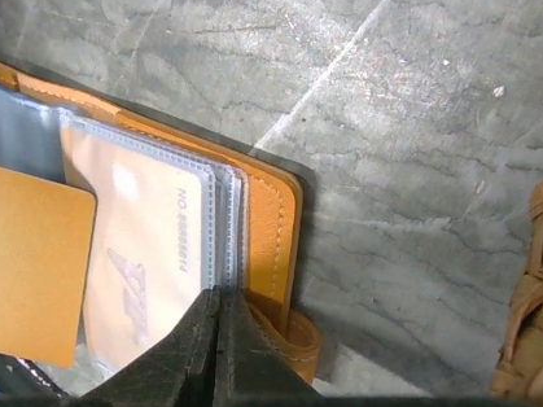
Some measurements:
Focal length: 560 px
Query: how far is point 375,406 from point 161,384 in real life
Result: 5.6 centimeters
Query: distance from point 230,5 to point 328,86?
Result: ~2.8 centimeters
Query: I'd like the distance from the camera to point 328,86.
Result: It's roughly 11.7 centimeters from the lens.
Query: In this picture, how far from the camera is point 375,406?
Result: About 3.3 centimeters.
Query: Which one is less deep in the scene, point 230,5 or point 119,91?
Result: I'd say point 230,5.
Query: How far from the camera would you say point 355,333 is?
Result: The depth is 14.1 centimeters.
